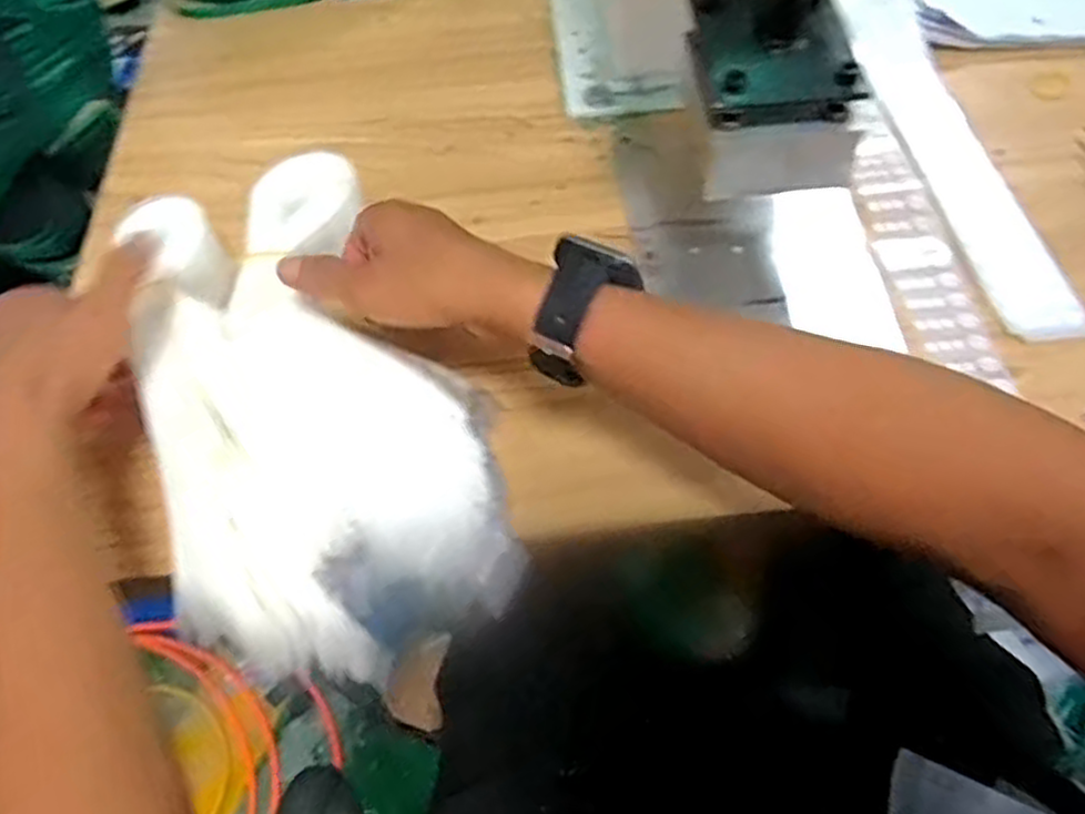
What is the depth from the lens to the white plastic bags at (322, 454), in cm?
45.5
